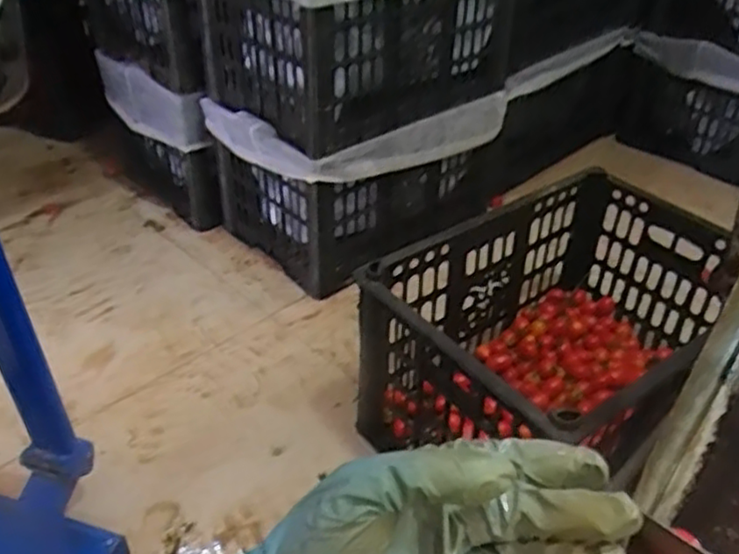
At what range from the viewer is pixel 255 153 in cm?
117.7

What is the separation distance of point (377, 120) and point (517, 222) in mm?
337

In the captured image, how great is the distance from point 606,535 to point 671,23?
1.61 meters

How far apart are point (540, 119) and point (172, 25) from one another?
776 mm

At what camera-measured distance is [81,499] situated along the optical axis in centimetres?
91.7

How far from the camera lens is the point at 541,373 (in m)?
1.04

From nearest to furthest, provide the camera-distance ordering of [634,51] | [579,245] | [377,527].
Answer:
1. [377,527]
2. [579,245]
3. [634,51]

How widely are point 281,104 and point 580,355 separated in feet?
2.06

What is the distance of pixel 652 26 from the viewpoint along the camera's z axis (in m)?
1.61

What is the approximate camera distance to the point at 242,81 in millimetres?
1221

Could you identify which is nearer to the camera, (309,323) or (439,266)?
(439,266)

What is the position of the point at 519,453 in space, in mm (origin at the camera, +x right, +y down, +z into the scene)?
(63, 75, 294)

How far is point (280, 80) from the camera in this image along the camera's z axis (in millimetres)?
1118

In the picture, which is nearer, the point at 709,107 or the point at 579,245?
the point at 579,245

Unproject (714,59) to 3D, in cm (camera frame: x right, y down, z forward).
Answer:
(75.7, -47.8, 152.2)

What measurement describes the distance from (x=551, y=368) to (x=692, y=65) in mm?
913

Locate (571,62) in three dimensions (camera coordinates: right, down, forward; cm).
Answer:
(44.9, -47.8, 154.7)

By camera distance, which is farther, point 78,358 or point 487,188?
point 487,188

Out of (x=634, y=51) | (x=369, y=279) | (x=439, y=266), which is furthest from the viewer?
(x=634, y=51)

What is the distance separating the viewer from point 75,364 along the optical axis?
3.667 ft

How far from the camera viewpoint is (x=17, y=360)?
778 millimetres

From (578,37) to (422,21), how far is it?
0.58 meters

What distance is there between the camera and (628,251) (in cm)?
108.4
